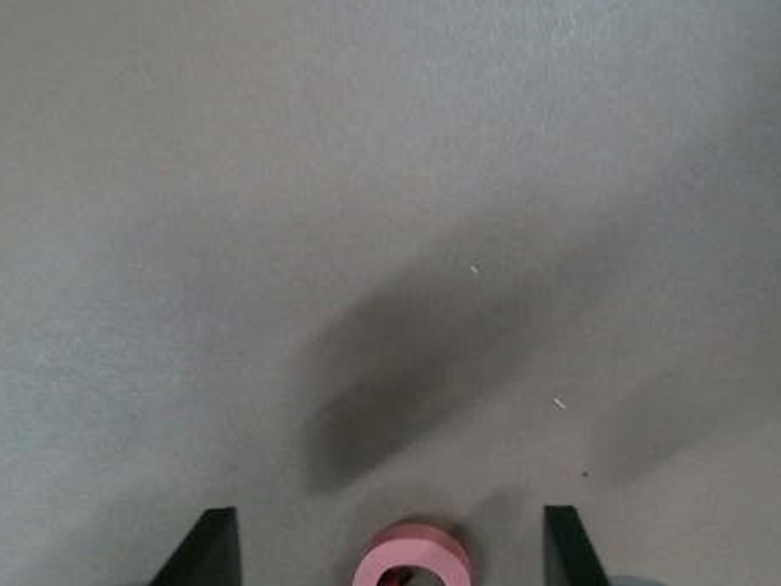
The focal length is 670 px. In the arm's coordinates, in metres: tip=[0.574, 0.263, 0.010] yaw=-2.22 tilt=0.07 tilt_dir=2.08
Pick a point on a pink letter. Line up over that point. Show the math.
Pink letter: at (411, 578)
Where the gripper would land: (395, 498)
Error right in the image ≈ 0.004 m
Error up in the image ≈ -0.025 m
Image right, in the arm's axes = (cos(yaw), sin(yaw)) = (cos(-2.22), sin(-2.22)) = (-0.605, -0.797)
Image up, in the arm's axes = (-sin(yaw), cos(yaw)) = (0.797, -0.605)
Move = error right · image right + error up · image up = 0.004 · (-0.605, -0.797) + (-0.025) · (0.797, -0.605) = (-0.022, 0.012) m
Target = tip + move = (0.574, 0.263) + (-0.022, 0.012) = (0.552, 0.275) m
Distance to move = √((-0.022)² + 0.012²) = 0.025 m
Already lined up (within 0.02 m)? 0.025 ≥ 0.02, so no
